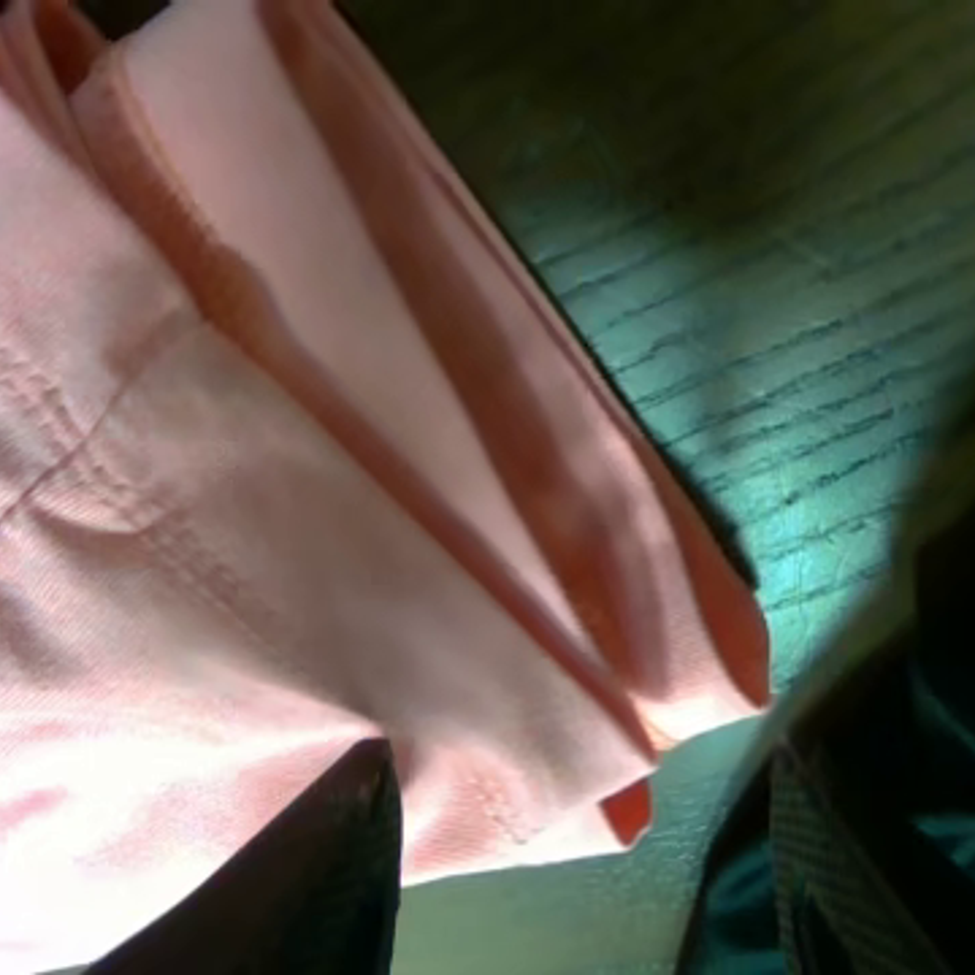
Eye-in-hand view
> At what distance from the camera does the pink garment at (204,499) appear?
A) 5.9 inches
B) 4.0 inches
B) 4.0 inches
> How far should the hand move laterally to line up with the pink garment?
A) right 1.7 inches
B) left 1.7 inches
B) left 1.7 inches
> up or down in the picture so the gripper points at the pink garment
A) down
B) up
B) up
